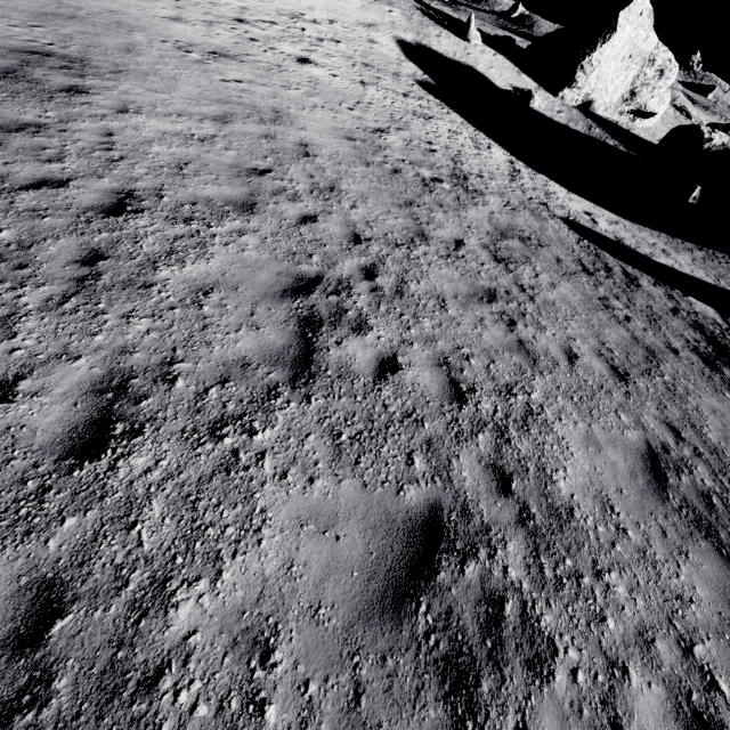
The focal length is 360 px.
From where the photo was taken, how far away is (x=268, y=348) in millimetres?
4609

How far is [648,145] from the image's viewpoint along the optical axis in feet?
108

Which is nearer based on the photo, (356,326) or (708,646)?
(708,646)

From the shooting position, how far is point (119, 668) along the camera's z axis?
7.43ft

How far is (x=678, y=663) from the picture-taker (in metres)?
3.28

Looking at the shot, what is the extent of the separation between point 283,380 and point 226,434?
957mm

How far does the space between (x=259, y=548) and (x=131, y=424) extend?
1653 mm

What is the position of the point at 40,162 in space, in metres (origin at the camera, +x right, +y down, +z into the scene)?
(-5.20, -3.25, 5.85)

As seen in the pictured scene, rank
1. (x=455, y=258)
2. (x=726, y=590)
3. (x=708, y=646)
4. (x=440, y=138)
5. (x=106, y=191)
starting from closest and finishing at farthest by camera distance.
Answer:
(x=708, y=646), (x=726, y=590), (x=106, y=191), (x=455, y=258), (x=440, y=138)

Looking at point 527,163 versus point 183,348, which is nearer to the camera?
point 183,348

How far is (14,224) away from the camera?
4.76 m

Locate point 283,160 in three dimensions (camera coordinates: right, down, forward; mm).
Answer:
(-2025, -5083, 9062)

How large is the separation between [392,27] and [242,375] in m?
31.4

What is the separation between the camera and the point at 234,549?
9.57 feet

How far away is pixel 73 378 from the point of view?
140 inches

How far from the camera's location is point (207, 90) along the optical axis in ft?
34.0

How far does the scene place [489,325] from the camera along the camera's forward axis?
22.4 feet

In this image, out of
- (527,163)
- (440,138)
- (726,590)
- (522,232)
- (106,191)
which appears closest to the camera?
(726,590)

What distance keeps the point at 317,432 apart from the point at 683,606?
13.6ft

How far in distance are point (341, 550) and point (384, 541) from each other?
42 cm

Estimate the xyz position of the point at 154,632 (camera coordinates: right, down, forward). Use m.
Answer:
(-1.40, 1.78, 2.43)

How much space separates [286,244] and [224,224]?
1098 millimetres
